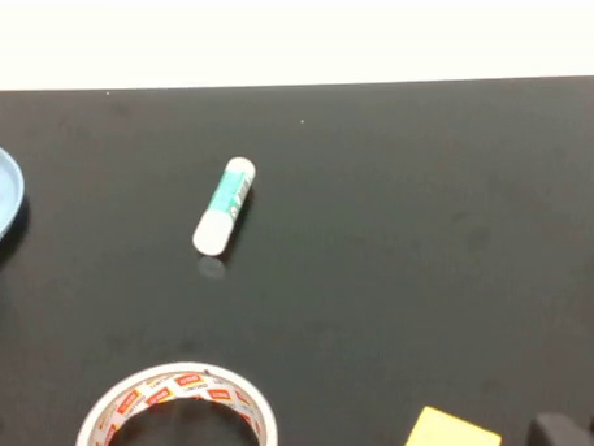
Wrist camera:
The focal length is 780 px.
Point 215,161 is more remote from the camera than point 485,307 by 12 cm.
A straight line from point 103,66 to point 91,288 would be 30 cm long.
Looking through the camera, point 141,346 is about 44 cm away.
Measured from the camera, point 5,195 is 55 cm away.
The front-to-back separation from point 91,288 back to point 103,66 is 23 cm.
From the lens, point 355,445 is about 40 cm away.
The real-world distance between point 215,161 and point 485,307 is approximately 23 cm.
